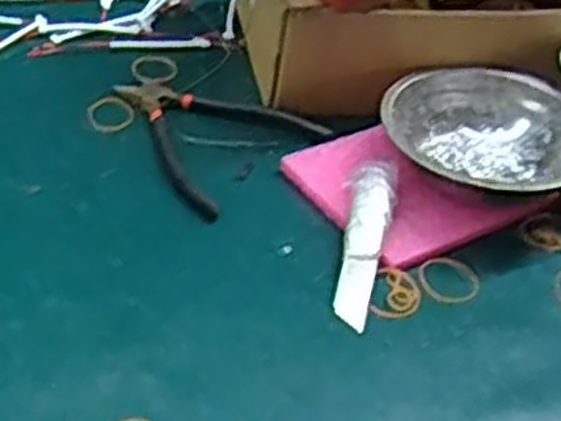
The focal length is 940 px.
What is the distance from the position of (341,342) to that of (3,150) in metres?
0.254

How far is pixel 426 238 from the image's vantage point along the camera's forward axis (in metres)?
0.563

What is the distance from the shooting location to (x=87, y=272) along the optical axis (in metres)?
0.511

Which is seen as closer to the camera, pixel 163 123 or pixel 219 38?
pixel 163 123

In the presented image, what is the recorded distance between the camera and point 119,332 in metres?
0.483

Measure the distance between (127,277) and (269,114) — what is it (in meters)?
0.179

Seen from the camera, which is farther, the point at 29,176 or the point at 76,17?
the point at 76,17

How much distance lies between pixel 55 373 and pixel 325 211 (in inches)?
8.03

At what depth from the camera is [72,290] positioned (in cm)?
49.8

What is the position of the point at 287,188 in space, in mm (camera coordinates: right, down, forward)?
(4, -14, 609)

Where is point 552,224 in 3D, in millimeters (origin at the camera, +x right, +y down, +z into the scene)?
(164, 9, 603)

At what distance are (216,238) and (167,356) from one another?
0.099 metres

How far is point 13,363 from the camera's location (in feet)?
1.496

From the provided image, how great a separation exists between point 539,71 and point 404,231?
155 millimetres

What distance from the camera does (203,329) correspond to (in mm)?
496

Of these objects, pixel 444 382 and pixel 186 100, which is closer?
pixel 444 382

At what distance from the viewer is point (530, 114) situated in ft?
2.096

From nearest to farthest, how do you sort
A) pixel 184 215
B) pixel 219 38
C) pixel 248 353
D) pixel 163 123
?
pixel 248 353 < pixel 184 215 < pixel 163 123 < pixel 219 38

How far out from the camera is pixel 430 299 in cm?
53.8

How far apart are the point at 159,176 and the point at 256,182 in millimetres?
63

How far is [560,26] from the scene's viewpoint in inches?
24.68

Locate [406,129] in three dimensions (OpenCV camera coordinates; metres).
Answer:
(0.080, -0.052, 0.621)

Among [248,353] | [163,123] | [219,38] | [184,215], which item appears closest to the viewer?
[248,353]
